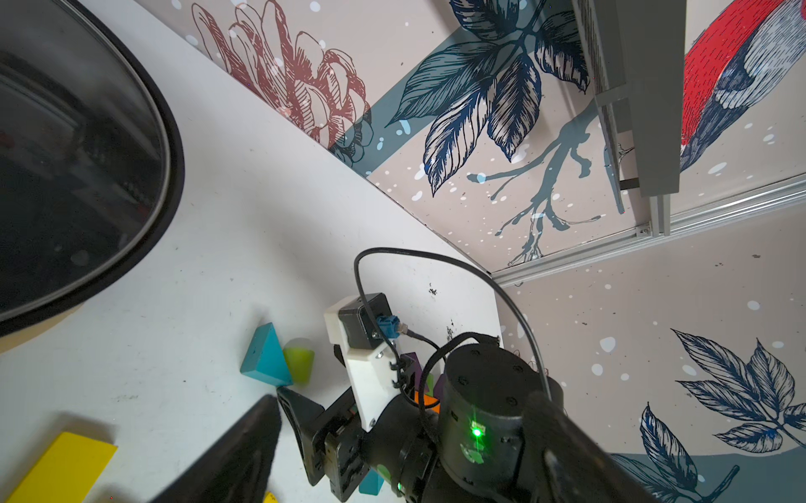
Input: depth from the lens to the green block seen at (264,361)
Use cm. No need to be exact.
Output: ~25 centimeters.
